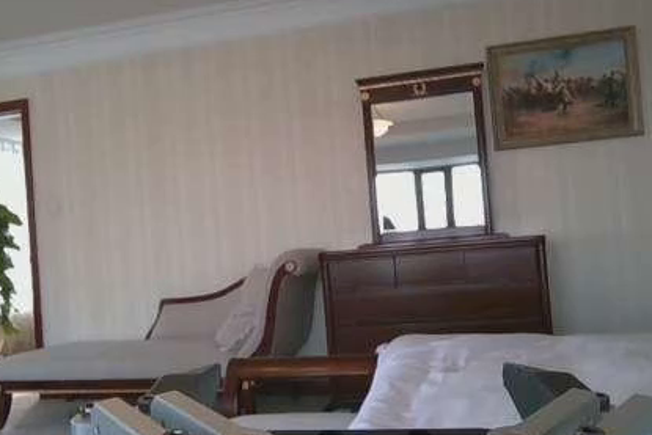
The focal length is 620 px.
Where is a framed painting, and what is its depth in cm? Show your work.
Location: (569, 88)
Edge pixels: (492, 95), (639, 80)
Size in the image = √((639 - 492)² + (95 - 80)²) = 148 px
True size ≈ 77.9 cm
Depth = focal length × true size / size in the image = 620 × 77.9 / 148 = 326.3 cm
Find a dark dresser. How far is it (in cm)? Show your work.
Location: (481, 285)
Edge pixels: (325, 304), (548, 284)
Size in the image = √((548 - 325)² + (304 - 284)²) = 224 px
True size ≈ 111.5 cm
Depth = focal length × true size / size in the image = 620 × 111.5 / 224 = 308.6 cm
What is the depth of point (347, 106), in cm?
369.6
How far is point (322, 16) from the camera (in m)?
3.729
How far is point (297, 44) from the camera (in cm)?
376.2
